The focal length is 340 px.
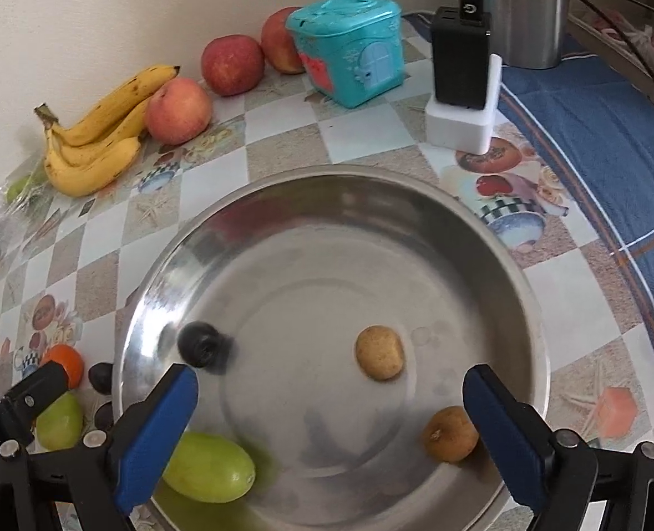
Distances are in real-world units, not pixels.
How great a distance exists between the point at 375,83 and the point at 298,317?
0.682ft

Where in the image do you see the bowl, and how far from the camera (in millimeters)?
[496, 247], 152 millimeters

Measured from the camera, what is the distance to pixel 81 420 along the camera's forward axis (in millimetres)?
191

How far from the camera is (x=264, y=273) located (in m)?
0.217

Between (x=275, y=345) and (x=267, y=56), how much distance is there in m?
0.307

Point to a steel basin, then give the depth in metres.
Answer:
(507, 280), 0.144 metres

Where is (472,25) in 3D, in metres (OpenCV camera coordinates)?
(0.088, -0.146, 0.154)

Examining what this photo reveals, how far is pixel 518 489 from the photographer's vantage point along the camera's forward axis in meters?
0.062

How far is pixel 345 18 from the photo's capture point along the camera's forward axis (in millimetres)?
208

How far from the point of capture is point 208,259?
21.7 cm

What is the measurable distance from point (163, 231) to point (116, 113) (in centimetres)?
20.5

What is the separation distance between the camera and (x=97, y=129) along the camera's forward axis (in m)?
0.330

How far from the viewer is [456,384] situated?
156mm

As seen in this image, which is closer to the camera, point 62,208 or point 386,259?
point 386,259

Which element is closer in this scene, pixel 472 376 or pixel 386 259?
pixel 472 376

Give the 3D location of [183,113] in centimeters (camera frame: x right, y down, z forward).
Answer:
(-13.9, -14.8, 28.6)

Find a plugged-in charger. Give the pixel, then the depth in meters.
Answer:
[463,53], 0.169 meters

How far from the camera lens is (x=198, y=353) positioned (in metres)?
0.183

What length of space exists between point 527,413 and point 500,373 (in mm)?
76

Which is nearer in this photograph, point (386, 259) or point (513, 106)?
point (386, 259)
